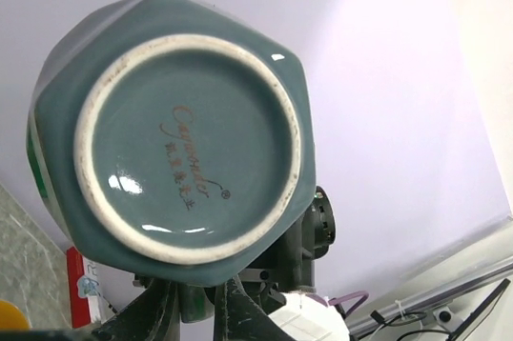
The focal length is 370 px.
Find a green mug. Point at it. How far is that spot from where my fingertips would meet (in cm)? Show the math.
Where the fingertips would meet: at (203, 267), depth ≈ 14.9 cm
Green mug: at (172, 150), depth ≈ 8.2 cm
Forward = object depth - fingertip depth = 8.2 - 14.9 = -6.7 cm
Right of the fingertips ≈ -0.4 cm
Down from the fingertips ≈ -3.4 cm
Distance = sqrt(forward^2 + right^2 + down^2) = sqrt((-6.7)^2 + (-0.4)^2 + (-3.4)^2) = 7.5 cm
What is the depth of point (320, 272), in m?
0.881
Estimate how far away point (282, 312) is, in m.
0.410
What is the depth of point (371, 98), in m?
0.721
